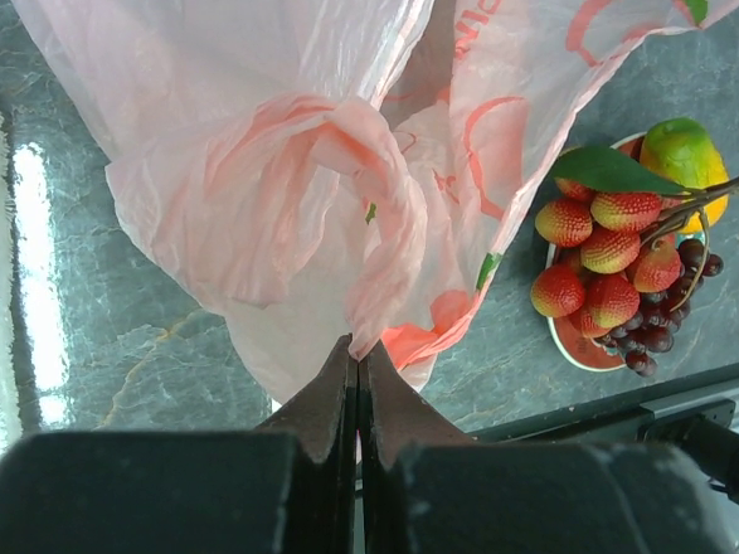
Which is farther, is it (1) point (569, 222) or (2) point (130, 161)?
(1) point (569, 222)

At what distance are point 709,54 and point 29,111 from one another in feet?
1.835

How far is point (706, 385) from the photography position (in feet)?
2.085

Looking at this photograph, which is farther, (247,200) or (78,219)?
(78,219)

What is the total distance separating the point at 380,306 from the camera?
0.136 m

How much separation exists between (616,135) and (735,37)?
18.4cm

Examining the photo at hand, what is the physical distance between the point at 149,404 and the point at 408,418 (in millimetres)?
259

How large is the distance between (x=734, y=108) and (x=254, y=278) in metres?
0.555

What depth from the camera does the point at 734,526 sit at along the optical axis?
0.757 meters

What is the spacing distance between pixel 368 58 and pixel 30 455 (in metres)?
0.255

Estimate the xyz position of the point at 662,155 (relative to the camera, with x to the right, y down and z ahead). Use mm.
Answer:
(230, -95, 387)

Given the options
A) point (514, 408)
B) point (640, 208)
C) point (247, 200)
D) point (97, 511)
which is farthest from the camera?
point (514, 408)

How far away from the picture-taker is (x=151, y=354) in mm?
291

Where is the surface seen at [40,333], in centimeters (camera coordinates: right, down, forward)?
(-17.6, 3.0, 26.0)

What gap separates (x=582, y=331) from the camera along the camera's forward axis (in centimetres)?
40.6

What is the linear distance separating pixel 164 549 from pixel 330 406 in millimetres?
63

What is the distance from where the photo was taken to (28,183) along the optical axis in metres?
0.242

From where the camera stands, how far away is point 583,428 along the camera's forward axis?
0.526 m

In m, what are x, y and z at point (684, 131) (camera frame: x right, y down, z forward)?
(0.246, -0.114, 0.385)

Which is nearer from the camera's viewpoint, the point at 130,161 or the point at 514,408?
the point at 130,161

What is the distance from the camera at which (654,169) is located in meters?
0.394

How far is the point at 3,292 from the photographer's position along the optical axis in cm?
22.8

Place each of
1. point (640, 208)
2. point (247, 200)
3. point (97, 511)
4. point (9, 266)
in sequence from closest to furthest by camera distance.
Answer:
point (97, 511), point (247, 200), point (9, 266), point (640, 208)
